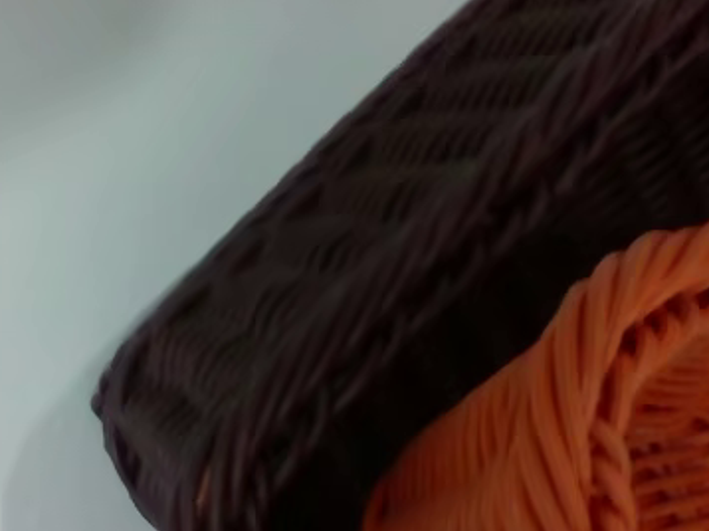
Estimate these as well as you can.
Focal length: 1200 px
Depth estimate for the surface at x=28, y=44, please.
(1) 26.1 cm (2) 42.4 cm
1
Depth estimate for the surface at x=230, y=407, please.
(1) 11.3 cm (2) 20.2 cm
2
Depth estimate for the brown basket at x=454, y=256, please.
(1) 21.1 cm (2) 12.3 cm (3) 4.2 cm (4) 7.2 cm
1
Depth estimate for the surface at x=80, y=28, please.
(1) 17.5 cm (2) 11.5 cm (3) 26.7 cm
3
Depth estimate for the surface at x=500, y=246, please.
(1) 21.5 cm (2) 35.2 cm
1
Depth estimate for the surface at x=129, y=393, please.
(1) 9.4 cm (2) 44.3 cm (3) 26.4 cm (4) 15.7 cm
3
